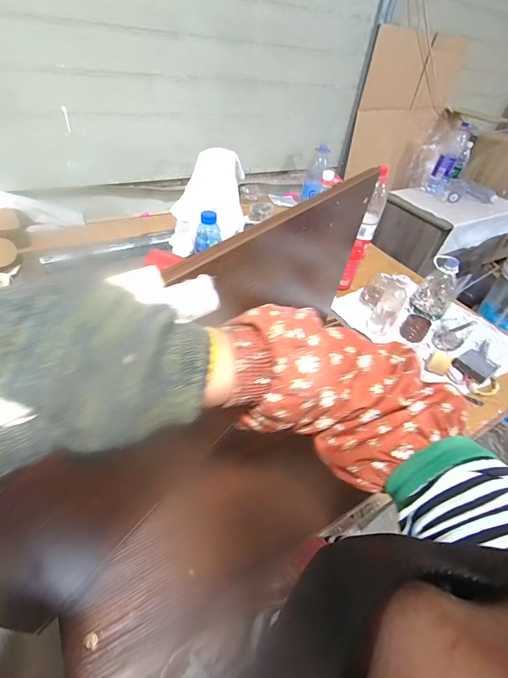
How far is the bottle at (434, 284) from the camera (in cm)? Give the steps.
Opposite edges: (455, 257), (420, 316)
Physical size: about 19.5 cm
Apparent size = sqrt((455 - 420)^2 + (316 - 257)^2) = 69 px
Focal length: about 320 px
Distance from the camera = focal length * physical size / apparent size = 320 * 19.5 / 69 = 90.4 cm
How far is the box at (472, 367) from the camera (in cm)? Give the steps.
Opposite edges: (460, 354), (491, 378)
Physical size: about 9.5 cm
Apparent size = sqrt((491 - 460)^2 + (378 - 354)^2) = 39 px
Distance from the camera = focal length * physical size / apparent size = 320 * 9.5 / 39 = 77.9 cm
